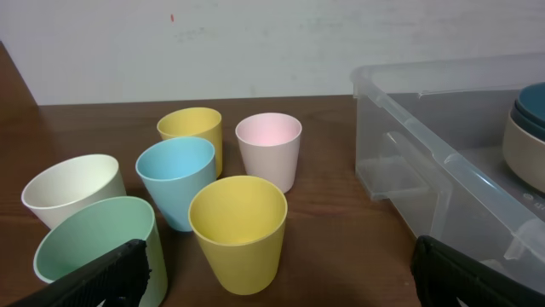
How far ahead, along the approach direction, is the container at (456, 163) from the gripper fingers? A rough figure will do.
About 9 cm, forward only.
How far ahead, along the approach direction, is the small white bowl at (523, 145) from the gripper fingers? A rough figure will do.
About 20 cm, forward only.
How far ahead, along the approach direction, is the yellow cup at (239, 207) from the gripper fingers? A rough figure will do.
About 13 cm, forward only.
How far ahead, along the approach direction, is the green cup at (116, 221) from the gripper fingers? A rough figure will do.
About 11 cm, forward only.
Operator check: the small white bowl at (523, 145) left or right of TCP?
Looks like right.
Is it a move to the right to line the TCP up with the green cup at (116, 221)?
no
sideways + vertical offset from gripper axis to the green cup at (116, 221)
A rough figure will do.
The in-plane displacement from the gripper axis to the green cup at (116, 221) amounts to 13 cm left and 8 cm down.
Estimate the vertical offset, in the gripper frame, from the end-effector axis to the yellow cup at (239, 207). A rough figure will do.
The TCP, moving up or down in the gripper frame to center on the yellow cup at (239, 207), needs to go 8 cm down.
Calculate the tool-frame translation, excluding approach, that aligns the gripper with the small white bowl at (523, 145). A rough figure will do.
The gripper should go 27 cm right and 5 cm down.
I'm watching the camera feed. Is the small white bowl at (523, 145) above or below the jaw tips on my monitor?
In the camera image, the small white bowl at (523, 145) is above the jaw tips.
